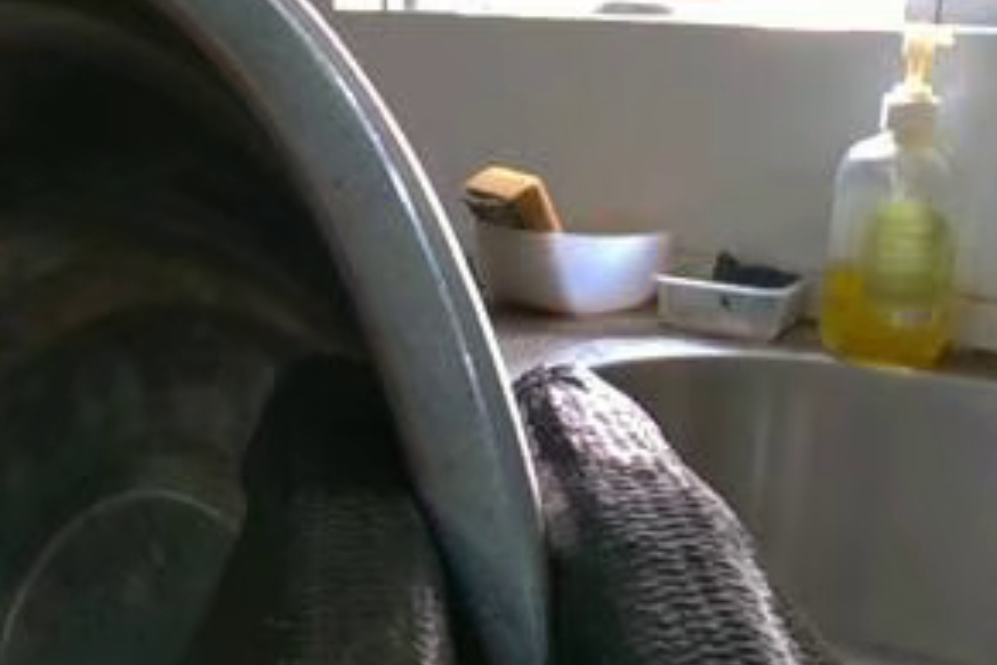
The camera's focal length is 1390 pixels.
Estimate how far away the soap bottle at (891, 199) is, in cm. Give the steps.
Actual size: about 15.8 cm
Edge pixels: (885, 361), (896, 87)
Size in the image = sqrt((896 - 885)^2 + (361 - 87)^2) = 274 px
Depth = focal length * actual size / size in the image = 1390 * 15.8 / 274 = 80.2 cm
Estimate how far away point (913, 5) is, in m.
0.923
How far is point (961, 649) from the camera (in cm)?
78.5
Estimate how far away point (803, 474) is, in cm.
82.0
